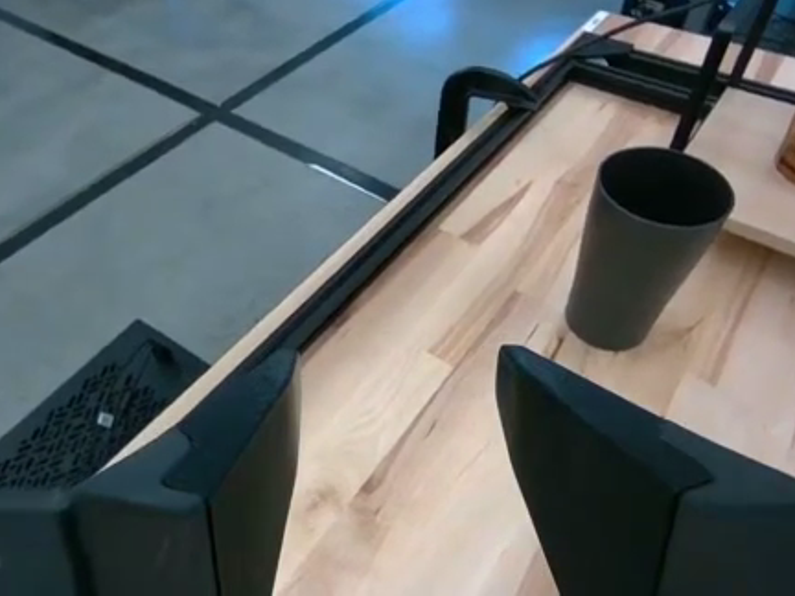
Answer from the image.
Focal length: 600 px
**If the black cup were slid straight up to the top edge of the photo, would it still be in the right half?**
yes

**If a hook dragged the black cup horizontally until it reached the nearer side edge of the picture, would it move right or left?**
right

